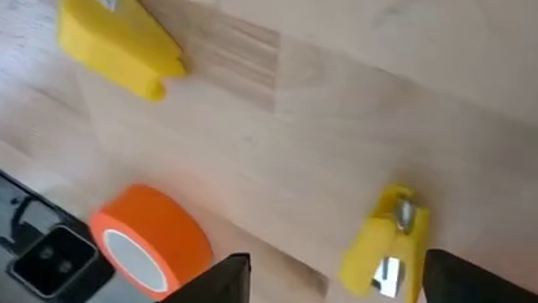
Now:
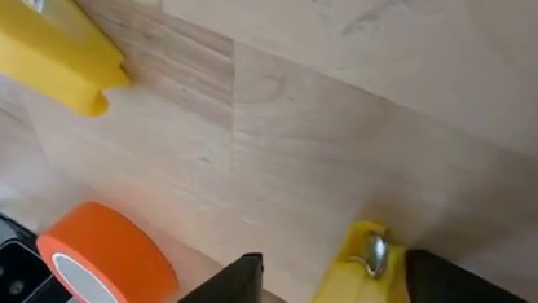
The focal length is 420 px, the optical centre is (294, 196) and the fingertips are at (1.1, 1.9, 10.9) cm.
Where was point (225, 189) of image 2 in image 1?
[265, 165]
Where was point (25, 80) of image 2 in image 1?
[100, 71]
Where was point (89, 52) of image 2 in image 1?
[153, 46]
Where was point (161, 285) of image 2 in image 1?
[198, 257]
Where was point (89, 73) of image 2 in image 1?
[153, 63]
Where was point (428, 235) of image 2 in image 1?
[447, 198]
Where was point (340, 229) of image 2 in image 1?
[369, 197]
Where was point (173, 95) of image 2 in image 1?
[223, 82]
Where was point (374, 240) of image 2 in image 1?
[402, 202]
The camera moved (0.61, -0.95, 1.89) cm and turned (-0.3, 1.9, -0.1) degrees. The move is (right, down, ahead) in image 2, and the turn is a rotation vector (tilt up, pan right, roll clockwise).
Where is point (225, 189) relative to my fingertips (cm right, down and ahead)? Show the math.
In image 1: (265, 165)
Lens distortion: small
Corrected for the turn = (265, 165) rotated by (0.3, -1.9, 0.1) degrees = (251, 163)
Parallax in x = 251 - 225 = 26 px
Pixels from centre = 251 - 294 = -43 px
Depth = (focal length · move right - pixels from centre · move ahead) / parallax = (420 · 0.61 - (-43) · 1.89) / 26 = (256.2 - (-81.27)) / 26 = 337.47 / 26 = 13.0 cm
Right of the camera = (x - centre x) · depth / focal length = (225 - 294) · 13.0 / 420 = -2.1 cm
Down from the camera = (y - centre y) · depth / focal length = (189 - 196) · 13.0 / 420 = -0.2 cm
From the fingertips = (right, down, depth) - fingertips = (-2.1, -0.2, 13.0) - (1.1, 1.9, 10.9) = (-3.2, -2.1, 2.1) cm
Between the fingers? no
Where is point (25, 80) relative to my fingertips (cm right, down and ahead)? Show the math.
In image 1: (100, 71)
Lens distortion: small
Corrected for the turn = (100, 71) rotated by (0.3, -1.9, 0.1) degrees = (83, 66)
Parallax in x = 83 - 25 = 58 px
Pixels from centre = 83 - 294 = -211 px
Depth = (focal length · move right - pixels from centre · move ahead) / parallax = (420 · 0.61 - (-211) · 1.89) / 58 = (256.2 - (-398.79)) / 58 = 654.99 / 58 = 11.3 cm
Right of the camera = (x - centre x) · depth / focal length = (25 - 294) · 11.3 / 420 = -7.2 cm
Down from the camera = (y - centre y) · depth / focal length = (80 - 196) · 11.3 / 420 = -3.1 cm
From the fingertips = (right, down, depth) - fingertips = (-7.2, -3.1, 11.3) - (1.1, 1.9, 10.9) = (-8.3, -5.0, 0.4) cm
Between the fingers? no
